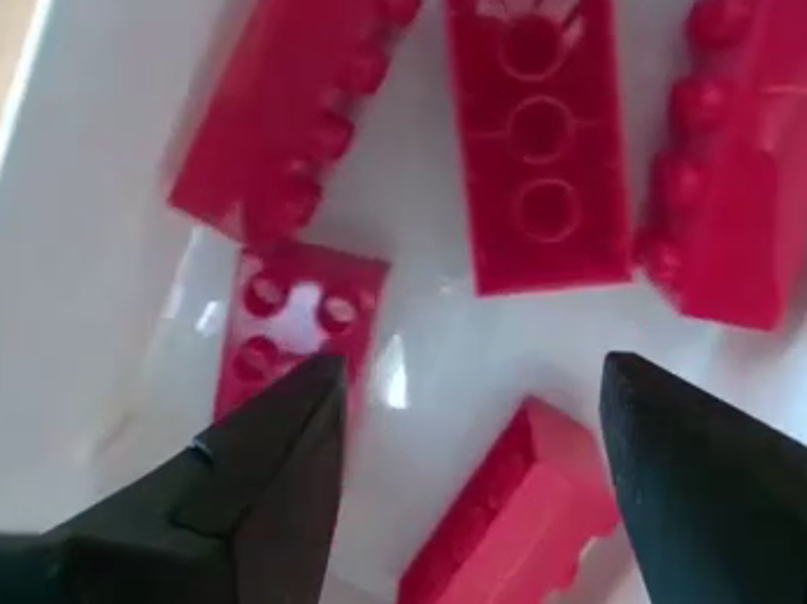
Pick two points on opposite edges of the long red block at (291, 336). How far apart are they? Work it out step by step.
Actual size ≈ 3.1 cm
Opposite edges: (226, 323), (365, 351)
Apparent size = √((365 − 226)² + (351 − 323)²) = 142 px
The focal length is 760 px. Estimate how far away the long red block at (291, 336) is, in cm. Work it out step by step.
Distance = focal length × actual size / apparent size = 760 × 3.1 / 142 = 16.6 cm
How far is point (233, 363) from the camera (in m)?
0.164
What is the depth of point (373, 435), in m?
0.190
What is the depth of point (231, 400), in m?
0.168
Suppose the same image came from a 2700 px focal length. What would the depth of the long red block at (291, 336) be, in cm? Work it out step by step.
Distance = focal length × actual size / apparent size = 2700 × 3.1 / 142 = 58.9 cm
